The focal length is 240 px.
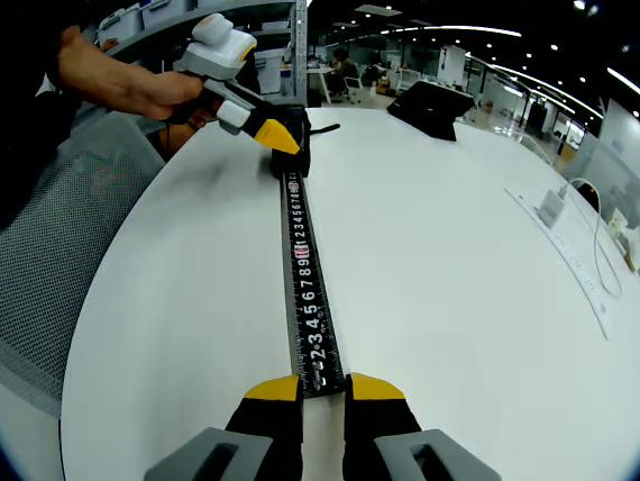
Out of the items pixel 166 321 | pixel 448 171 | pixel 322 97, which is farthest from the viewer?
pixel 322 97

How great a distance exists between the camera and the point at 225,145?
38.9 cm

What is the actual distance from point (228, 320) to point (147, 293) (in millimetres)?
85

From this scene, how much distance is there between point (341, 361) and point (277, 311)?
0.178 feet

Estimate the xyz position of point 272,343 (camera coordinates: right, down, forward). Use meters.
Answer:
(-0.031, 0.064, 0.138)

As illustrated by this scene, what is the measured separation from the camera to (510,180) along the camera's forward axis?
345mm

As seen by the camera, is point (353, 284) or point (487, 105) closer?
point (353, 284)

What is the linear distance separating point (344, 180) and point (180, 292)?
0.216 metres

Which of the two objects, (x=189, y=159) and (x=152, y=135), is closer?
(x=189, y=159)

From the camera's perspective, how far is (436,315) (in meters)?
0.152

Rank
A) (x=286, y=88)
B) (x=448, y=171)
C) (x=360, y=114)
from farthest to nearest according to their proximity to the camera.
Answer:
(x=286, y=88), (x=360, y=114), (x=448, y=171)

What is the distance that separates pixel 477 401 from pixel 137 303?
0.267m

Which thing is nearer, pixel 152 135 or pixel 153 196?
pixel 153 196

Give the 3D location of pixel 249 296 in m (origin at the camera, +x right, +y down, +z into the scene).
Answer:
(-0.051, 0.040, 0.163)

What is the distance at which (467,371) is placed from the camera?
0.119m

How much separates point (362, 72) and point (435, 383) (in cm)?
548.9

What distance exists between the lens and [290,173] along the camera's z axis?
0.266 meters

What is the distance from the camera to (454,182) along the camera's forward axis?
30.0 cm

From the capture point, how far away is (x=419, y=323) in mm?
148

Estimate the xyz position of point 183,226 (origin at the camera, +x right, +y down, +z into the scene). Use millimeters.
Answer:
(-143, -17, 220)

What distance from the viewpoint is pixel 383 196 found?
259 mm

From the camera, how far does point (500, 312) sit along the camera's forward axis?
5.88 inches

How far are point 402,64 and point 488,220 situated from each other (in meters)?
5.906
